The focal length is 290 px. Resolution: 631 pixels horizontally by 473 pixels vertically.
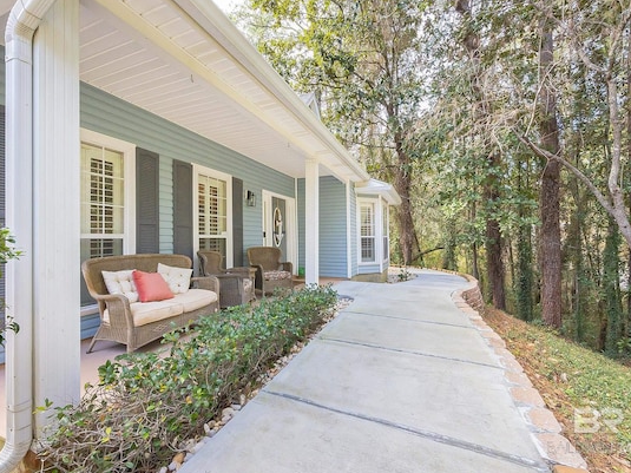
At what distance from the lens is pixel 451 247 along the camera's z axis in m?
12.1

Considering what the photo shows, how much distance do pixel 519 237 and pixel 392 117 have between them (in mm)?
5722

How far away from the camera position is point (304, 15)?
347 inches

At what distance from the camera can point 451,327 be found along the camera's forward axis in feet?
11.9

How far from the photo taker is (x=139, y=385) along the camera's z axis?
1663mm

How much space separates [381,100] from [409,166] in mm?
2522

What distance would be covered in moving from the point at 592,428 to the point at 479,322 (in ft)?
6.16

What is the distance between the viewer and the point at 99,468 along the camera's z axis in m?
1.33

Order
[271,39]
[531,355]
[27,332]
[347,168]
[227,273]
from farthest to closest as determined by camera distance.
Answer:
[271,39]
[347,168]
[227,273]
[531,355]
[27,332]

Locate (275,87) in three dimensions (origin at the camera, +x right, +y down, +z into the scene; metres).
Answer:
(-0.39, -1.44, 2.82)

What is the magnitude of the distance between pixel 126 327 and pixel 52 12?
2.36 meters

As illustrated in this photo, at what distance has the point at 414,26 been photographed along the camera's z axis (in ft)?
28.9

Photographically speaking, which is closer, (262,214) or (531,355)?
(531,355)

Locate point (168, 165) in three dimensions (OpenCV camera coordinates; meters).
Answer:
(-2.15, -1.03, 4.22)

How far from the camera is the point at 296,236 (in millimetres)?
8033

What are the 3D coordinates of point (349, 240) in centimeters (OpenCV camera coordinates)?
(86, 8, 751)

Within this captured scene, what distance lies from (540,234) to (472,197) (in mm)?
2189

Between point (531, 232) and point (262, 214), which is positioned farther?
point (531, 232)

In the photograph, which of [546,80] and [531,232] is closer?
[546,80]

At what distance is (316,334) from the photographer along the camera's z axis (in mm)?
3474

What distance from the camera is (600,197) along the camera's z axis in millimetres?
4908

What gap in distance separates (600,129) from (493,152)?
2.70 metres

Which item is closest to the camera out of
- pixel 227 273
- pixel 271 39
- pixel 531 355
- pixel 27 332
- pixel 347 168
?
pixel 27 332
